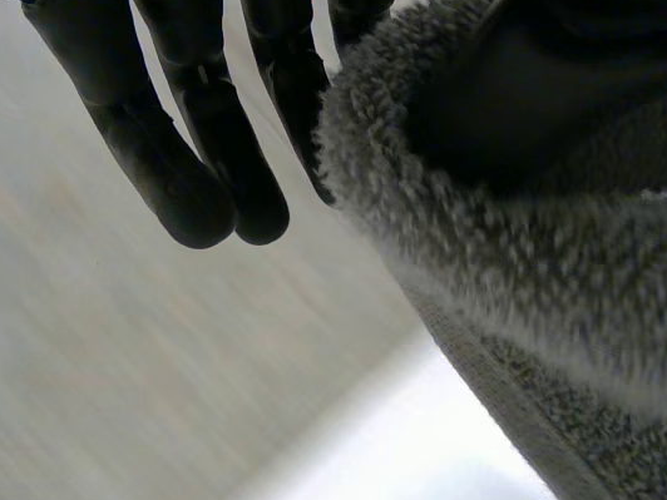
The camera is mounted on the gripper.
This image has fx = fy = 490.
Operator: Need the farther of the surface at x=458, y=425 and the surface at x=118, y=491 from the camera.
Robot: the surface at x=118, y=491
